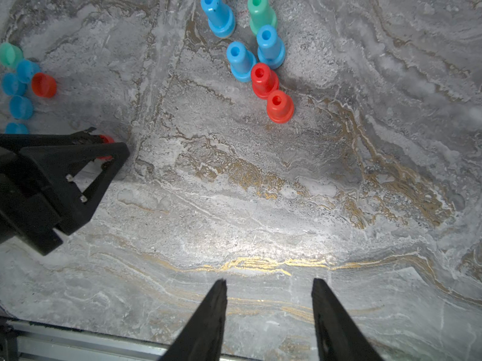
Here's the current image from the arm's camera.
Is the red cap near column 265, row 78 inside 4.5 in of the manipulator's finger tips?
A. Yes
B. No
B
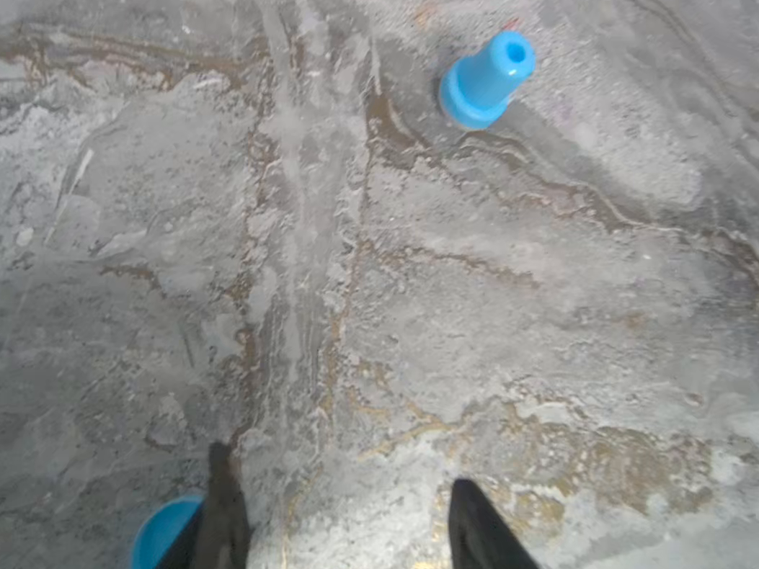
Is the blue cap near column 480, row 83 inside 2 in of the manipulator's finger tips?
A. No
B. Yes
A
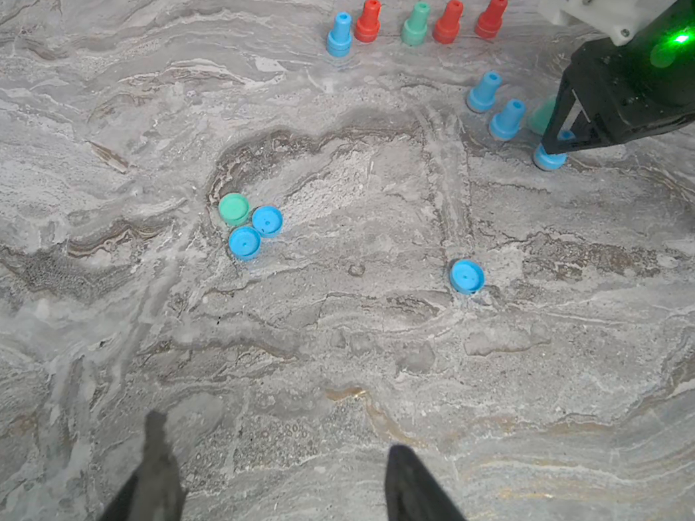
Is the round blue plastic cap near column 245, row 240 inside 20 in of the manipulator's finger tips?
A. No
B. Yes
B
